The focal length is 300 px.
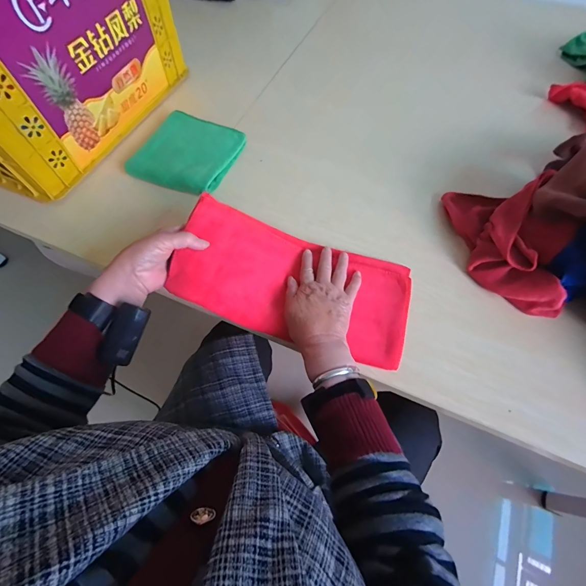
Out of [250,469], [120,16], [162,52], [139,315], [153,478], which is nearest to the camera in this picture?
[153,478]

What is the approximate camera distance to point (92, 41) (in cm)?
50.6

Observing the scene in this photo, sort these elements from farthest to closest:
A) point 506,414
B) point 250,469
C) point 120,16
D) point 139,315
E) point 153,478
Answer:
point 120,16 > point 506,414 > point 139,315 > point 250,469 > point 153,478

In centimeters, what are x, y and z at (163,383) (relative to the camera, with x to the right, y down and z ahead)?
(-30.0, 20.9, 70.6)

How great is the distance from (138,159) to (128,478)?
55.3cm

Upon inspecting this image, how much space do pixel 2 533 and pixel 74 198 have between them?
55.0 cm

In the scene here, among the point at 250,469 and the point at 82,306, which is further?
the point at 82,306

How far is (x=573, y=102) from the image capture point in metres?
0.668

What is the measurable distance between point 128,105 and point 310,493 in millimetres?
748

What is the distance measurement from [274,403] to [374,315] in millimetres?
721

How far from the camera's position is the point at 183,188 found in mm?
541

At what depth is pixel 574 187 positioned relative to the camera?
0.429 metres

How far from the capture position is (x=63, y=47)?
472 mm

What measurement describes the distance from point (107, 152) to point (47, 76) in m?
0.159

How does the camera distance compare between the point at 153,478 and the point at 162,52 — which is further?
the point at 162,52

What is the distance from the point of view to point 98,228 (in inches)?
20.98

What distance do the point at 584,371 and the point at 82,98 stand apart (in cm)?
88.2

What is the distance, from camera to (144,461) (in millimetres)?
213

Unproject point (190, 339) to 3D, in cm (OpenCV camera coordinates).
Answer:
(-24.3, 10.9, 72.0)

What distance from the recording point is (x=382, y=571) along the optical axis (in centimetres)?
21.7

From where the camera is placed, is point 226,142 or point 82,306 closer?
point 82,306

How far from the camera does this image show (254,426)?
0.525 m

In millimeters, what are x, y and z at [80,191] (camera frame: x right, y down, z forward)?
(-389, -187, 559)
